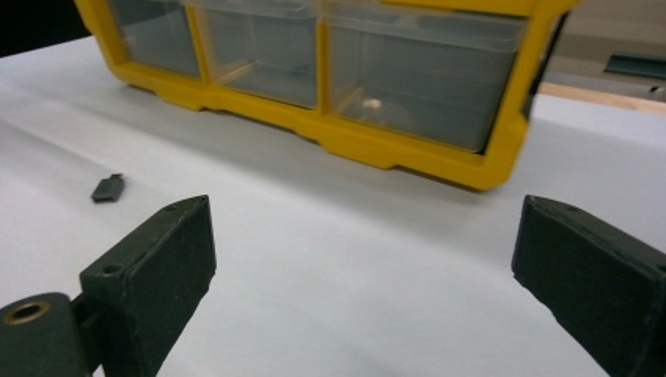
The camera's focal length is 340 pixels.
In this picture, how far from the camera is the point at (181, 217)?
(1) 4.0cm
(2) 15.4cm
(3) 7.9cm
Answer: 3
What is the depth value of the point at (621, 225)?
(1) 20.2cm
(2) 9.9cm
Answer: 1
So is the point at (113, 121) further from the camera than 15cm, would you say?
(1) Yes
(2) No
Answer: 1
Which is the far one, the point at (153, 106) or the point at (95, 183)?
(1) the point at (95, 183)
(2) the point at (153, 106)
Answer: 2
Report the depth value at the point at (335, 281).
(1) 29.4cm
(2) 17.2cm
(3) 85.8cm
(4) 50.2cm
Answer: 2
